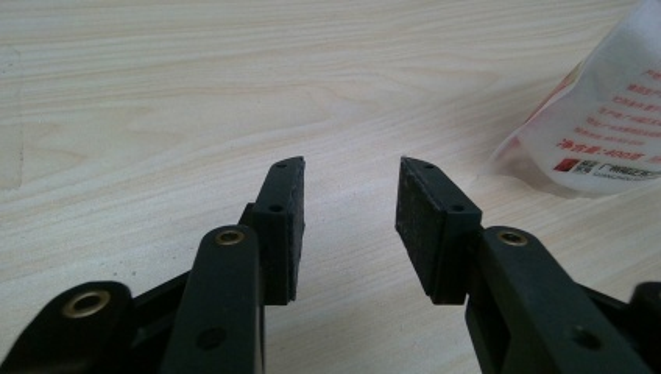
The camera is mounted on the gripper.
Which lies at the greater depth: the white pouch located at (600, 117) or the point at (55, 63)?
The point at (55, 63)

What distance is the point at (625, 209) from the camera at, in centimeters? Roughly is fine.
18 centimeters

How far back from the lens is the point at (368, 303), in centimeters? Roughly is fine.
13 centimeters

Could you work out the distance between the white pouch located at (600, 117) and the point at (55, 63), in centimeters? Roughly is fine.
25 centimeters

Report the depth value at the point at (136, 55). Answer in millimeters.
183 millimeters

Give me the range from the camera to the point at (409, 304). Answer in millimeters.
136 millimeters

